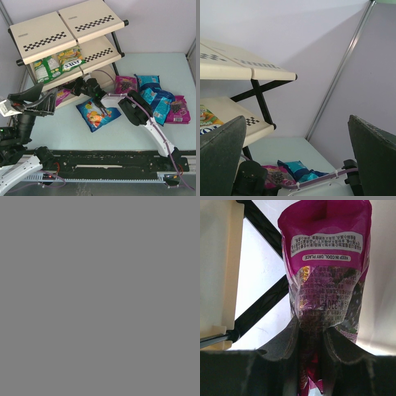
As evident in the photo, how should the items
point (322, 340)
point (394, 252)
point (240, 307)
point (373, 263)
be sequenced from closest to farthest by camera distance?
point (322, 340)
point (394, 252)
point (373, 263)
point (240, 307)

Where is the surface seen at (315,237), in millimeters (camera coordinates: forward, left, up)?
(107, -10, 37)

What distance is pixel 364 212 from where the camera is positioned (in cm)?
10.5

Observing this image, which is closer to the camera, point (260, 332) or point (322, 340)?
point (322, 340)

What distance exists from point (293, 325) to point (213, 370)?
8.4 cm

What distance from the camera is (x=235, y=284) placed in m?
0.277

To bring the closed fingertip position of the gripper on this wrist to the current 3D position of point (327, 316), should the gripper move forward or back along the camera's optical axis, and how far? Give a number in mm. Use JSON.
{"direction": "back", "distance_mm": 44}

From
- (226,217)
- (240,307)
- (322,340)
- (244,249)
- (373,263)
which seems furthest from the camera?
(240,307)

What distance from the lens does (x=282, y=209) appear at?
0.439 meters

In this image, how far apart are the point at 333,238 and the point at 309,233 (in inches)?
0.62

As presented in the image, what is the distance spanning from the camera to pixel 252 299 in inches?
20.97

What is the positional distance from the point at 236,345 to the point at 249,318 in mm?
355

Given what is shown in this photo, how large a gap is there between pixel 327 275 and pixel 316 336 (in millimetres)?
37

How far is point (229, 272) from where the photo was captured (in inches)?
10.85

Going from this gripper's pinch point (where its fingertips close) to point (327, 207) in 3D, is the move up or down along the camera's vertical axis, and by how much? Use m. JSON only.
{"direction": "up", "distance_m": 0.074}

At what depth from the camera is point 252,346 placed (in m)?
0.602

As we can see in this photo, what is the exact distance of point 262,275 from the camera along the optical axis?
1.655 feet

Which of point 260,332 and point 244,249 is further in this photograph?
point 260,332

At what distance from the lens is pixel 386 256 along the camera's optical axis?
7.48 inches

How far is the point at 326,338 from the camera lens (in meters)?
0.092

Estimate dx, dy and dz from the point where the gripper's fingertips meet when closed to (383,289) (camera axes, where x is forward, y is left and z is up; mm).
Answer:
(43, -86, 27)

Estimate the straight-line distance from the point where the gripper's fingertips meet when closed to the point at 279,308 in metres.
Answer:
0.406

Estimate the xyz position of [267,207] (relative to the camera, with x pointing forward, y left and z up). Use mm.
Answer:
(439, 75, 223)

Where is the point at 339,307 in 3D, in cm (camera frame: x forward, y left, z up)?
(10.5, -2.5, -0.6)

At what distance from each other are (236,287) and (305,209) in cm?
19.5

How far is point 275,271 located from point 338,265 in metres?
0.411

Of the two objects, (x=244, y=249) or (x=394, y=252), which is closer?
(x=394, y=252)
